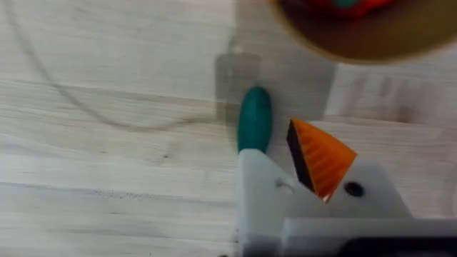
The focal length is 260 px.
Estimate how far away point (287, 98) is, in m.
0.249
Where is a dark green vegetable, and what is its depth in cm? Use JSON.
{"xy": [255, 117], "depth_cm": 22.9}
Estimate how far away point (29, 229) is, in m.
0.315
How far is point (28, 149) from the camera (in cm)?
27.0
